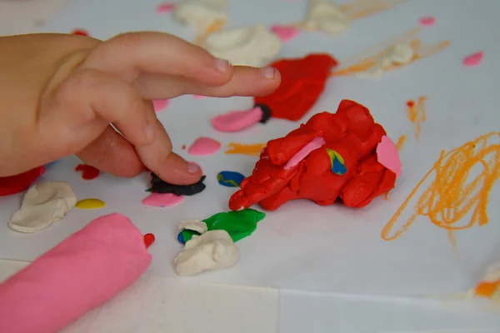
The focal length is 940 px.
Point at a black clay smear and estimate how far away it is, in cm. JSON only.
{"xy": [176, 188], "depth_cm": 28.9}
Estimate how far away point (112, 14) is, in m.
0.389
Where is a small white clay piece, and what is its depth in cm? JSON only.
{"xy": [244, 45], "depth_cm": 34.9}
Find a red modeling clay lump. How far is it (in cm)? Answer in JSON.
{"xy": [321, 163], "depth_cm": 26.7}
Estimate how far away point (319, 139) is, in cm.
27.4
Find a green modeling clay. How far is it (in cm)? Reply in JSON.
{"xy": [229, 224], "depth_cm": 27.2}
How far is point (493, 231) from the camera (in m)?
0.264
